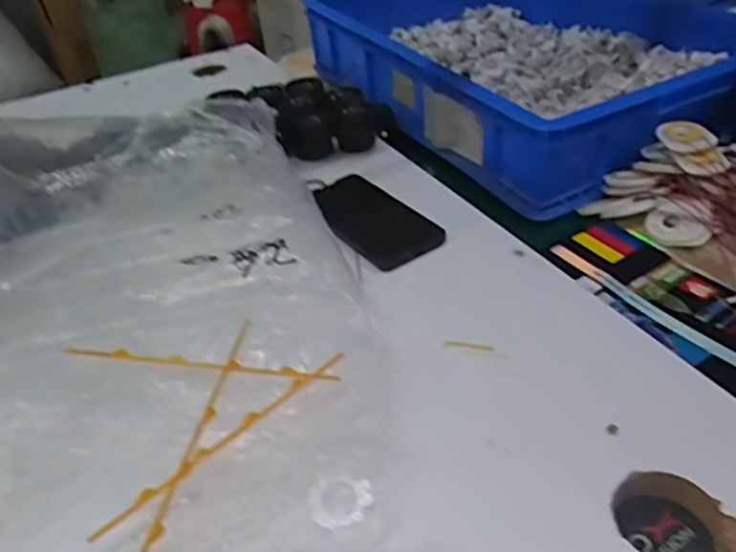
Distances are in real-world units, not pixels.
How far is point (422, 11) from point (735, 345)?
84.9 cm

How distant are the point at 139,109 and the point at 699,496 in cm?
95.2

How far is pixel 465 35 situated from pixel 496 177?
494 millimetres

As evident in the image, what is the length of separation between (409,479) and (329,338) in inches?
5.05

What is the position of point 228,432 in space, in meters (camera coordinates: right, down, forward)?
(-0.091, 0.103, 0.415)

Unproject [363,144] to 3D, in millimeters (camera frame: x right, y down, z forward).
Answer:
(-5, -166, 795)

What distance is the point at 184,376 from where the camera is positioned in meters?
0.43

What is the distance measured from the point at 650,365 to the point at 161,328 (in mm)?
357

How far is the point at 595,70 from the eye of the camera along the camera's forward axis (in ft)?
2.97

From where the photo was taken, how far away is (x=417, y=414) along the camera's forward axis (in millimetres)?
428

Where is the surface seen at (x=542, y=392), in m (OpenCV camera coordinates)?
(0.127, 0.084, 0.459)

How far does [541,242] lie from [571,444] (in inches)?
10.23

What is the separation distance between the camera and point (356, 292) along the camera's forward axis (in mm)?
529

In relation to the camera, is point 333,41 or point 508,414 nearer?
point 508,414

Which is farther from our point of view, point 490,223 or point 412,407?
point 490,223

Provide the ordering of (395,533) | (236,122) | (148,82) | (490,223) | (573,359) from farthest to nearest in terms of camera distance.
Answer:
(148,82) > (236,122) > (490,223) > (573,359) > (395,533)

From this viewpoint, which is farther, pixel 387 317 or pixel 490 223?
pixel 490 223

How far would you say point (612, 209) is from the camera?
0.66 meters

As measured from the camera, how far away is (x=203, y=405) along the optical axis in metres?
0.43

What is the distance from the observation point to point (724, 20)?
0.82 m

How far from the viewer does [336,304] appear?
50.1cm

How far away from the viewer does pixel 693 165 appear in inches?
24.97

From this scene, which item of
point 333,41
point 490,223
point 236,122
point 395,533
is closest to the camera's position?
point 395,533
